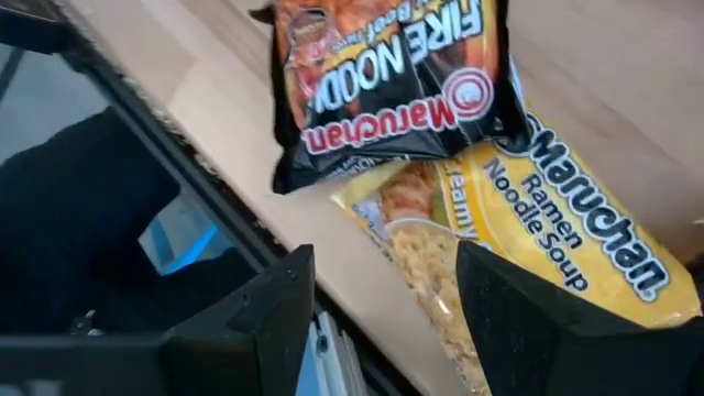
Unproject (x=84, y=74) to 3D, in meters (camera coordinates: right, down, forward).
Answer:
(-0.209, -0.097, 0.276)

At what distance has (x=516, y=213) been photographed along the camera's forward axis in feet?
0.501

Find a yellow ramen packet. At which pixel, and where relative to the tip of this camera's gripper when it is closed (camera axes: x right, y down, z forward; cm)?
[539, 259], offset (6.8, 0.7, 3.9)

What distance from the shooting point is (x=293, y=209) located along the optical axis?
0.751ft

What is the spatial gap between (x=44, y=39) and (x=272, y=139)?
194 mm

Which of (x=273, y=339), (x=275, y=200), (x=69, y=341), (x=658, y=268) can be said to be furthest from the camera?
(x=275, y=200)

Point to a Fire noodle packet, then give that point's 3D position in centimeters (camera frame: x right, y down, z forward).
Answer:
[385,81], at (1.6, -5.3, 16.4)

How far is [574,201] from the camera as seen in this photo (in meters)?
0.147

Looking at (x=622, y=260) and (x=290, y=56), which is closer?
(x=622, y=260)

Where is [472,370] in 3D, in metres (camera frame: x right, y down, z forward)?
(0.054, 0.077, 0.159)

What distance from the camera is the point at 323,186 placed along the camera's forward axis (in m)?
0.220

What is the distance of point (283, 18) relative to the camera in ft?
0.623

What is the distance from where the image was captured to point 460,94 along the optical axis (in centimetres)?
15.1

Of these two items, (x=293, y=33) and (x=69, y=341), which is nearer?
(x=69, y=341)

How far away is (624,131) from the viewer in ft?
0.547

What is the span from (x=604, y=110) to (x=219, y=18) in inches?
9.14

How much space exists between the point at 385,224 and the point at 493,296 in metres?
0.096

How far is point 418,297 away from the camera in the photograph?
0.566ft

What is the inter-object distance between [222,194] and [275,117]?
2.91 inches
